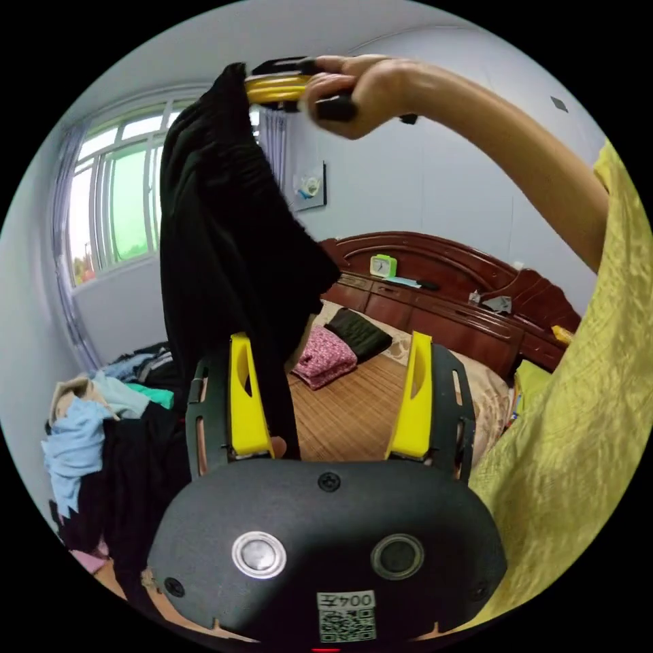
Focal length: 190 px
Tell me the depth offset from the point at (469, 255) to the point at (388, 251). No need to be exact. Write numbers in words.
Four hundred sixty-seven millimetres.
How far is the point at (469, 255) located from the point at (445, 323)? No need to be exact. Write numbers in words.
Four hundred sixty millimetres.
Is it the point at (445, 323) or the point at (339, 176) that's closer to the camera?
The point at (445, 323).
